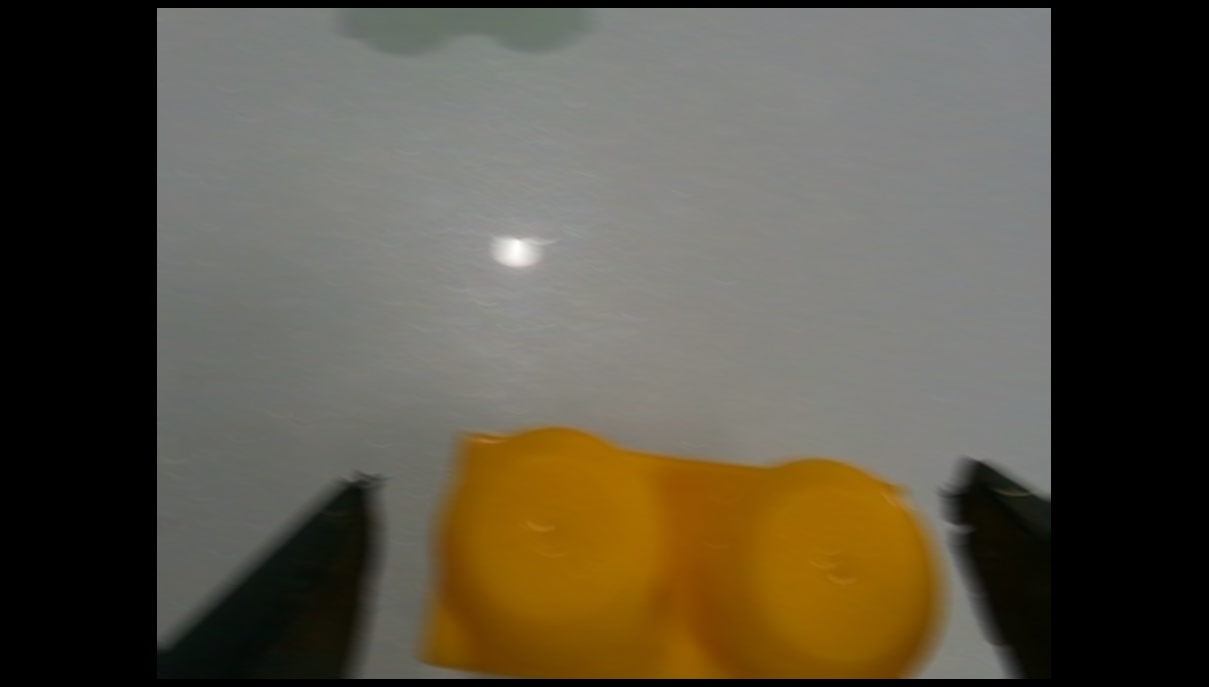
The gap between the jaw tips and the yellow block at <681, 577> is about 1.4 cm.
